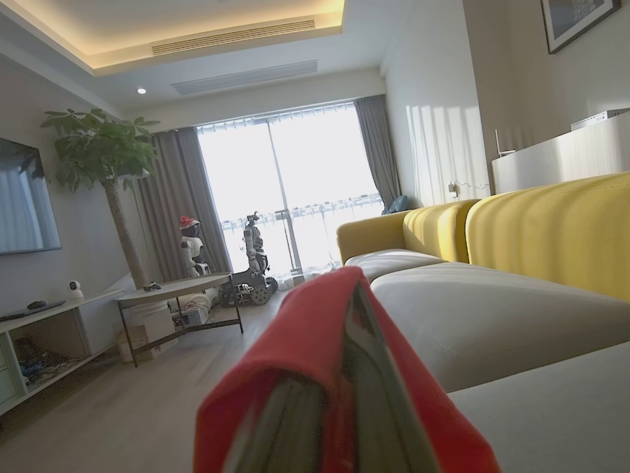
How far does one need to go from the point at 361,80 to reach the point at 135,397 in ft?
12.27

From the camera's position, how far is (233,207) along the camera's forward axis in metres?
4.02

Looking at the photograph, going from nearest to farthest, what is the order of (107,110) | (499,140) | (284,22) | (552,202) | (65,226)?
(552,202) → (499,140) → (65,226) → (284,22) → (107,110)

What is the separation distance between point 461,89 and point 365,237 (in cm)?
136.4

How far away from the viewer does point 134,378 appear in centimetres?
197.0

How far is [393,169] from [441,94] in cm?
141.2

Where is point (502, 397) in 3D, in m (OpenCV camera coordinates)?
(0.295, 0.253, 0.492)

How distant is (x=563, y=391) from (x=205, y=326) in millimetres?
2407

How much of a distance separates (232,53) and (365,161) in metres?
1.82

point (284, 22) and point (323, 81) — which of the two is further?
point (323, 81)

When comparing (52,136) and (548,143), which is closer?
(548,143)

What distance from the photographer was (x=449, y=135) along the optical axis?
7.768 ft

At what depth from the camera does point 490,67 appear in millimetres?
1939

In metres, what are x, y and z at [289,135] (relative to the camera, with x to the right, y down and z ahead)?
(-0.307, -1.253, 4.052)

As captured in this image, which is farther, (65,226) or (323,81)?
(323,81)

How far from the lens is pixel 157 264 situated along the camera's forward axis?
3659 millimetres

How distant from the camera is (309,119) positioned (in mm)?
4030

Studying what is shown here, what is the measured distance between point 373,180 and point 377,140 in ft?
1.58

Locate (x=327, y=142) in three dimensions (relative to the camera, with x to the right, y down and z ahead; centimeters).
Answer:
(16.1, -115.7, 399.7)

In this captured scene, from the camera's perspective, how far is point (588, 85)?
1.46 metres

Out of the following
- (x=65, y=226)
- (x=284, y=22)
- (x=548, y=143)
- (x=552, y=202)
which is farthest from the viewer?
(x=284, y=22)

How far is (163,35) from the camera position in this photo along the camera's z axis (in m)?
3.08

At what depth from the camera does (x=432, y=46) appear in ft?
8.13
